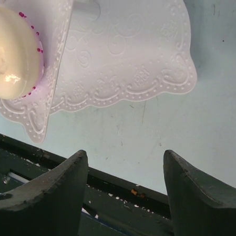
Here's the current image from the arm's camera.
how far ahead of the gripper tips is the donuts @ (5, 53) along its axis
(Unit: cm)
About 5.7 cm along the axis.
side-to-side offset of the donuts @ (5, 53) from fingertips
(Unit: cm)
Around 8.2 cm to the left.
